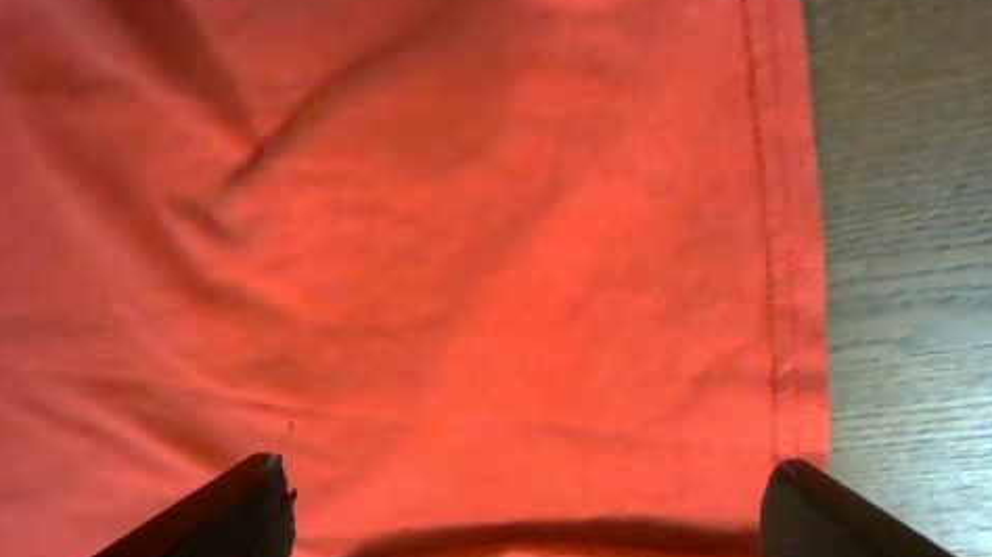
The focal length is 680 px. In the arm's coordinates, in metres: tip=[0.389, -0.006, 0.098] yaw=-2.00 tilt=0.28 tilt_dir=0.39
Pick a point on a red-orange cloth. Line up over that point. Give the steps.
Red-orange cloth: at (337, 168)
Going straight down, the gripper lands at: (602, 279)
Offset right in the picture ~ -0.080 m
Offset up in the picture ~ 0.029 m
Picture right, in the arm's axes = (cos(yaw), sin(yaw)) = (cos(-2.00), sin(-2.00)) = (-0.416, -0.909)
Picture up, in the arm's axes = (-sin(yaw), cos(yaw)) = (0.909, -0.416)
Move = offset right * picture right + offset up * picture up = -0.080 * (-0.416, -0.909) + 0.029 * (0.909, -0.416) = (0.060, 0.061) m
Goal = tip + move = (0.389, -0.006) + (0.060, 0.061) = (0.449, 0.055) m
Distance to move = sqrt(0.060**2 + 0.061**2) = 0.086 m
Lined up before the move (within 0.02 m)? 0.086 >= 0.02, so no
